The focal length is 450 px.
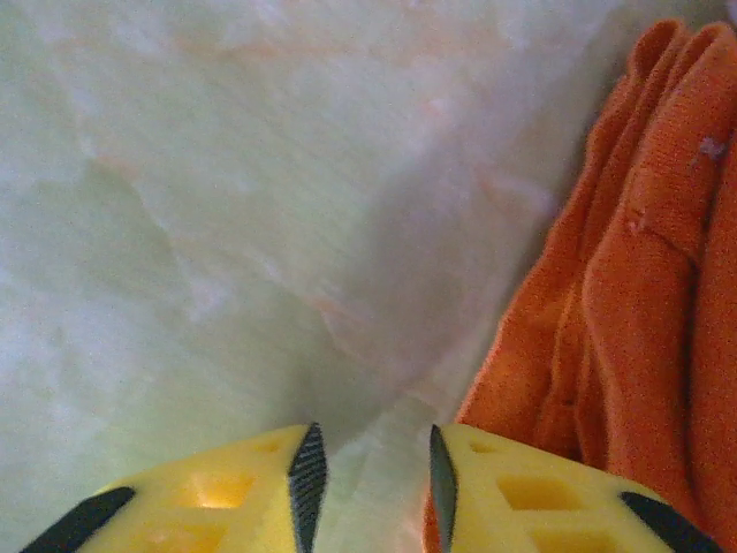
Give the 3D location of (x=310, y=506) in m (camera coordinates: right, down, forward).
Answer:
(-0.011, 0.043, 0.084)

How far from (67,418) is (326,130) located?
0.067 meters

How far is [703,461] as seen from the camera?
9.9cm

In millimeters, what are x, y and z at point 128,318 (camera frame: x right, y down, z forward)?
(-40, 7, 74)

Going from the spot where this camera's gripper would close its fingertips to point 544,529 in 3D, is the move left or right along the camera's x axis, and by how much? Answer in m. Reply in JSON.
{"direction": "right", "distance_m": 0.022}

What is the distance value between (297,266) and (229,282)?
13 mm

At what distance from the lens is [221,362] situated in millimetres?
83

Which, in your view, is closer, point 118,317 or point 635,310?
point 118,317

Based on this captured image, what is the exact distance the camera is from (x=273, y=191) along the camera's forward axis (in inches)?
3.33

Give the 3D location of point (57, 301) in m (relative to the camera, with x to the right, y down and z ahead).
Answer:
(-0.048, 0.004, 0.069)

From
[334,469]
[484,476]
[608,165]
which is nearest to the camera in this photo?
[484,476]

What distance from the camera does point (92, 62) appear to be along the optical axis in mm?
69

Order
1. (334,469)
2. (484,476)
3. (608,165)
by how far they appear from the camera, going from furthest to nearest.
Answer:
(608,165) → (334,469) → (484,476)

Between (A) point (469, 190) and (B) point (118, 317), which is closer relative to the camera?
(B) point (118, 317)

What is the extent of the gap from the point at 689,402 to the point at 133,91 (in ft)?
0.434

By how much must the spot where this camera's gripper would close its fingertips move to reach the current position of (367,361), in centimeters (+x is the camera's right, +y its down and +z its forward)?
(-0.1, -1.1, 0.2)

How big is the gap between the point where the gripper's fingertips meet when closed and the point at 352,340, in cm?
1.7

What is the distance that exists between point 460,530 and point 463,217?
67 mm

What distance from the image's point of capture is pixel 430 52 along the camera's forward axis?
9.9 centimetres

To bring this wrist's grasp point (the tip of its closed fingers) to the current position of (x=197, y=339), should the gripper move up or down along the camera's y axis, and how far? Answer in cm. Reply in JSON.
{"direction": "up", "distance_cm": 1.9}

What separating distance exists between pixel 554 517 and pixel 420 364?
1.94 inches

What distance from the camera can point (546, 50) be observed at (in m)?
0.117

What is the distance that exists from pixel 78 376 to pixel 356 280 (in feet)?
0.170

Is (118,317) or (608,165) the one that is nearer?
(118,317)

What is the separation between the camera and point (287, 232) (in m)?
0.087

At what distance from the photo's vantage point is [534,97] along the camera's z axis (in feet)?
0.380

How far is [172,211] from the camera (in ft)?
0.251
